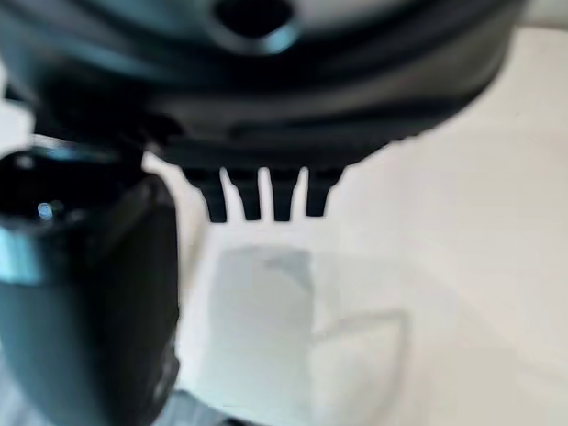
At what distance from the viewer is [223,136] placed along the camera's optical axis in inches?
2.63

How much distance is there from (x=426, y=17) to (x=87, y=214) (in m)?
0.082

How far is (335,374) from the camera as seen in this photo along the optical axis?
207 millimetres

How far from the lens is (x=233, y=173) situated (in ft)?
0.313

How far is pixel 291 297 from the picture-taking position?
0.224 m

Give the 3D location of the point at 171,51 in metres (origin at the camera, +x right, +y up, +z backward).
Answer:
(-0.020, 0.028, -0.049)

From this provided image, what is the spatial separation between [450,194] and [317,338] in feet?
0.591

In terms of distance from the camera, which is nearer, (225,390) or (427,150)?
(225,390)

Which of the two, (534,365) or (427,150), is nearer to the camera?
(534,365)

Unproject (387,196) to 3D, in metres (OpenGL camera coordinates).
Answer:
(0.098, 0.016, -0.263)

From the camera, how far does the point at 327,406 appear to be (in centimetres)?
20.6

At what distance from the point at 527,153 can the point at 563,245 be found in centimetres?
9.7

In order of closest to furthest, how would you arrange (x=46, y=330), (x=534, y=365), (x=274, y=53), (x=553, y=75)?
(x=274, y=53) < (x=46, y=330) < (x=534, y=365) < (x=553, y=75)

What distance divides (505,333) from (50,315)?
27.5 cm

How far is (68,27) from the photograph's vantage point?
0.045 meters

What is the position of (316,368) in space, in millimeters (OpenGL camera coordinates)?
(24, -120, -208)

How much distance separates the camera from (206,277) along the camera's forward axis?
23.4 cm

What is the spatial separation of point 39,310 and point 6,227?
24mm

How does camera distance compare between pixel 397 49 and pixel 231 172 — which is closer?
pixel 397 49

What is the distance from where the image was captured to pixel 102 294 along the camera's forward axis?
0.074m

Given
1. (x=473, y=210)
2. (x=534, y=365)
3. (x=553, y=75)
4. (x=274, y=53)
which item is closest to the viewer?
(x=274, y=53)

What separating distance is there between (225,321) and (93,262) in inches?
6.60

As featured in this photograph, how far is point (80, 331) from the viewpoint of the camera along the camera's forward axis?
0.253 ft
